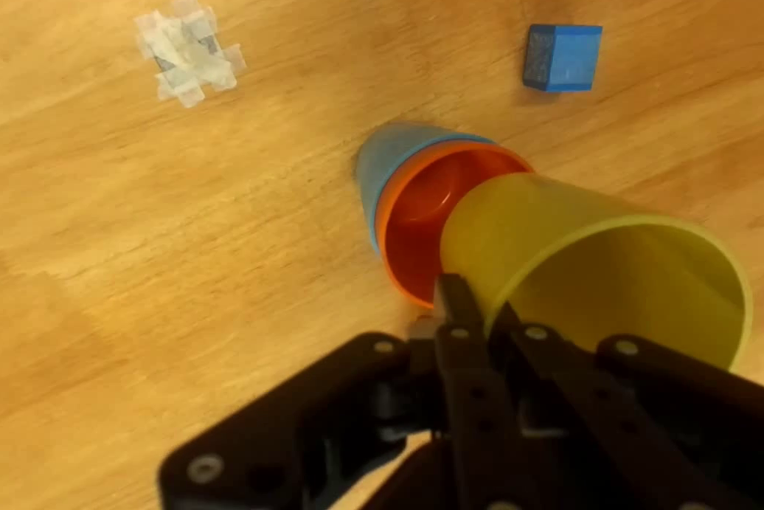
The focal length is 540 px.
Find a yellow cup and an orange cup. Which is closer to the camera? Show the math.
Yellow cup: pixel (603, 269), depth ≈ 20.2 cm
Orange cup: pixel (423, 206), depth ≈ 31.9 cm
Compare the depths: 20.2 < 31.9
Closer to the camera: yellow cup
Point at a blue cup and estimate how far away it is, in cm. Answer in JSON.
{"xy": [394, 143], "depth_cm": 27.5}
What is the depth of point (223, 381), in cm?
36.6
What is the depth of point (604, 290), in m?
0.20
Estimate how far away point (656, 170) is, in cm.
37.1
